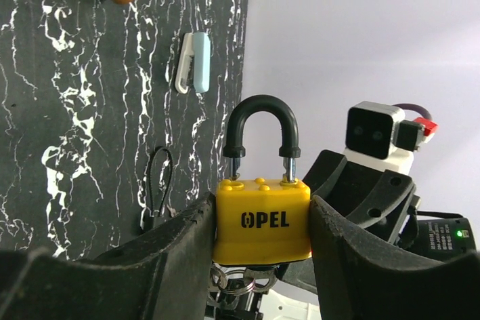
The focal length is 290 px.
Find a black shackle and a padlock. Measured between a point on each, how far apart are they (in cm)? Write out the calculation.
Black shackle: at (260, 103), depth ≈ 13.0 cm
Padlock: at (263, 206), depth ≈ 12.8 cm
Gap in the image plane ≈ 4.5 cm
Depth gap = 13.0 − 12.8 = 0.2 cm
Distance = √(gap in the image plane² + depth gap²) = √(4.5² + 0.2²) = 4.5 cm
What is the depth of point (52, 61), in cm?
27.5
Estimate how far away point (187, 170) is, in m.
0.541
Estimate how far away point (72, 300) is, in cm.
4.1
